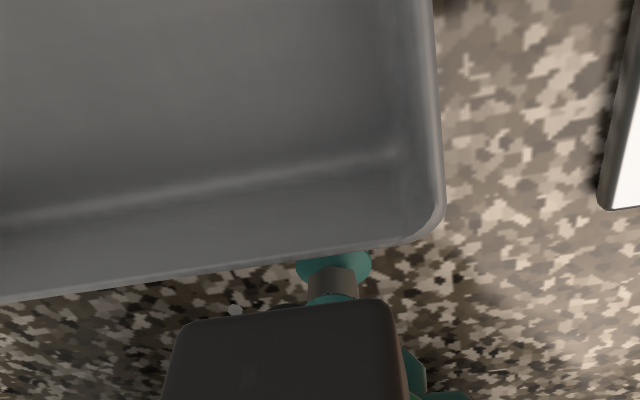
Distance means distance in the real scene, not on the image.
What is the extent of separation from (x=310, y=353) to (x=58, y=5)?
0.081 meters

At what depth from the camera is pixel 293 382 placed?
0.192 feet

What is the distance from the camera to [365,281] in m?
0.151

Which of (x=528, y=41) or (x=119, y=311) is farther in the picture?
(x=119, y=311)

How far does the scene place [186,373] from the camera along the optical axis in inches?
2.48

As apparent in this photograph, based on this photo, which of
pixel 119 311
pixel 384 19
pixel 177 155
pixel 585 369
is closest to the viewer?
pixel 384 19

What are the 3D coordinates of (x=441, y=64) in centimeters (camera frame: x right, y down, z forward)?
(2.6, -2.9, 10.2)

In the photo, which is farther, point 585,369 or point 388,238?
point 585,369

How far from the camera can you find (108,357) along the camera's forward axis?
182 mm

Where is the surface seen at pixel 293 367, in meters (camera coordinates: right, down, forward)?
(-0.003, 0.021, 0.060)

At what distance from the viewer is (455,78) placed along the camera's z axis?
0.342 ft

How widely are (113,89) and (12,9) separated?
22 millimetres

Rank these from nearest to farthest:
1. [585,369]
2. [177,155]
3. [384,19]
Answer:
[384,19]
[177,155]
[585,369]

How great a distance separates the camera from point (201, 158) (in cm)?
11.6

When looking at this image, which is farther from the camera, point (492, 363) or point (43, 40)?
point (492, 363)

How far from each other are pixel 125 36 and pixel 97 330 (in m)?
0.116

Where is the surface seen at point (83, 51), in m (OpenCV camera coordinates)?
(-0.048, -0.030, 0.098)

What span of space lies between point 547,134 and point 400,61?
0.044 meters

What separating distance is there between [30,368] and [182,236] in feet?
0.416

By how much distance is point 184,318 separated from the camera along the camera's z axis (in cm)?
16.5

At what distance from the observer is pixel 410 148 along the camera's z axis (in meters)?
0.108

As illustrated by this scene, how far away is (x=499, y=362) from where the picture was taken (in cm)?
18.2

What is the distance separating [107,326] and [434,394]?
12.3 cm
